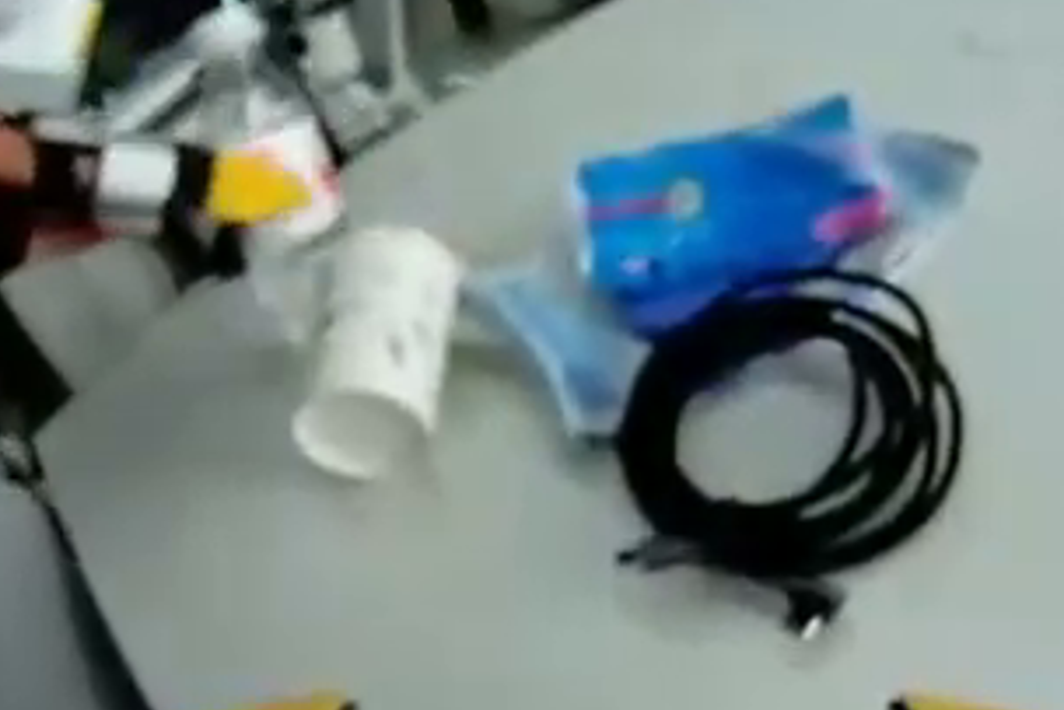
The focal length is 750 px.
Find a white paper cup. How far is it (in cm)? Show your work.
Position in the image: (397, 281)
Edge pixels: (351, 479), (409, 230)
Size in pixels = √((409 - 351)² + (479 - 230)²) = 256 px
Real size ≈ 10.0 cm
Distance = focal length · real size / size in pixels = 750 · 10.0 / 256 = 29.3 cm
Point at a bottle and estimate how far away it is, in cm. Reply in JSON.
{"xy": [250, 106], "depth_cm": 29.5}
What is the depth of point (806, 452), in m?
0.223
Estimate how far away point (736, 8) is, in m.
0.620
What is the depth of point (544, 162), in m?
0.461
